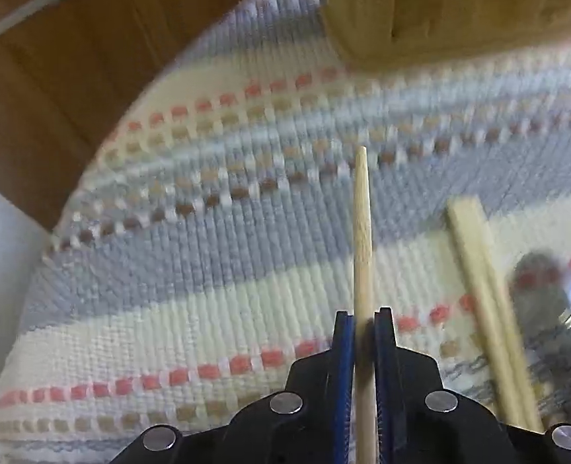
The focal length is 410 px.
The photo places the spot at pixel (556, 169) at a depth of 155mm.
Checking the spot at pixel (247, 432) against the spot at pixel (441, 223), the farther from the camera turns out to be the spot at pixel (441, 223).
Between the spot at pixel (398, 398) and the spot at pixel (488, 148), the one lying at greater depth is the spot at pixel (488, 148).
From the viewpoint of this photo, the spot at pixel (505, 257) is 145mm away.
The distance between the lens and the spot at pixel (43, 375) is 157mm.
